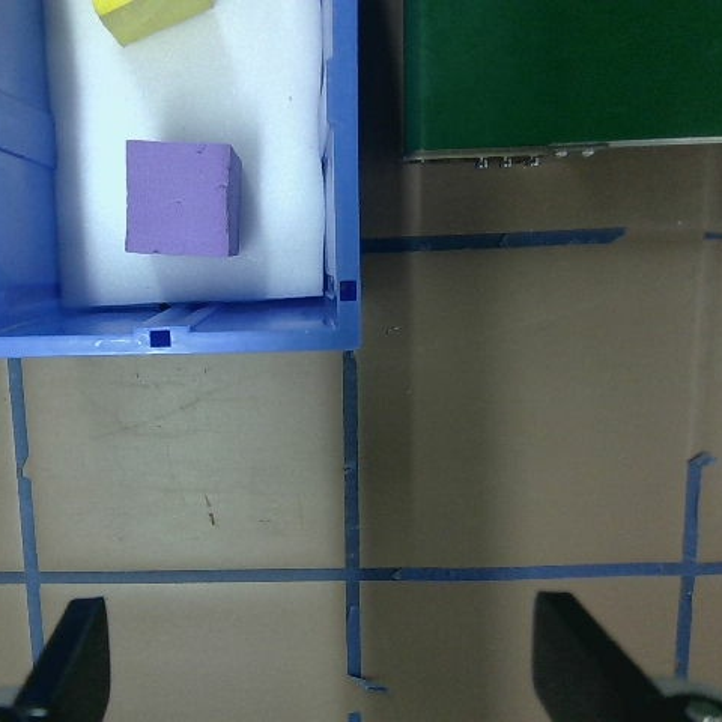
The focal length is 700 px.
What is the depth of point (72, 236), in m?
0.443
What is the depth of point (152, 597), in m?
0.523
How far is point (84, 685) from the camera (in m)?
0.123
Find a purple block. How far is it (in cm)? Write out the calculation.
Location: (181, 199)
Edges: (182, 254), (184, 141)
Size in pixels = √((184 - 182)² + (254 - 141)²) = 113 px
Real size ≈ 6.0 cm
Distance from the camera = focal length · real size / size in pixels = 700 · 6.0 / 113 = 37.2 cm
